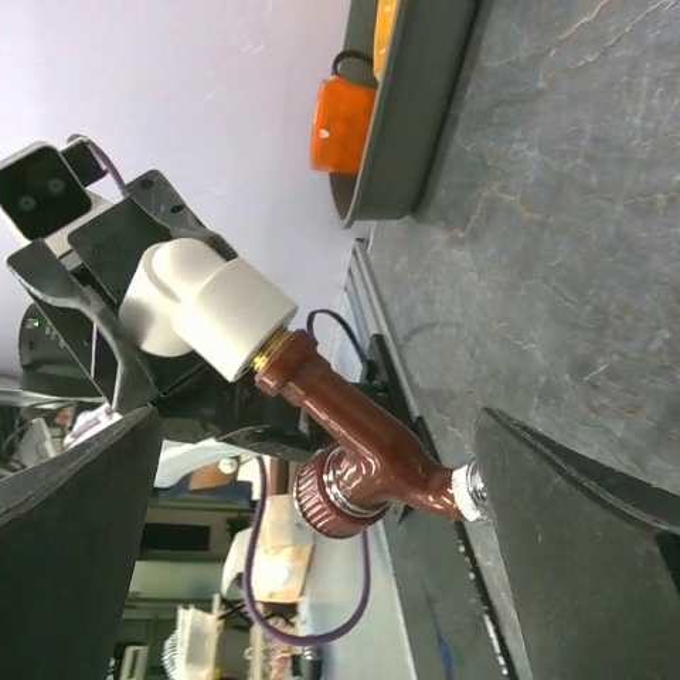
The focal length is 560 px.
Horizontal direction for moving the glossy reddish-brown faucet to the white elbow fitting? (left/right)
Left.
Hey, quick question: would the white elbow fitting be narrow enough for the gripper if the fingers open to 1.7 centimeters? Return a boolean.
False
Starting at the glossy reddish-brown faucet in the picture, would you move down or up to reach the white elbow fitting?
Up.
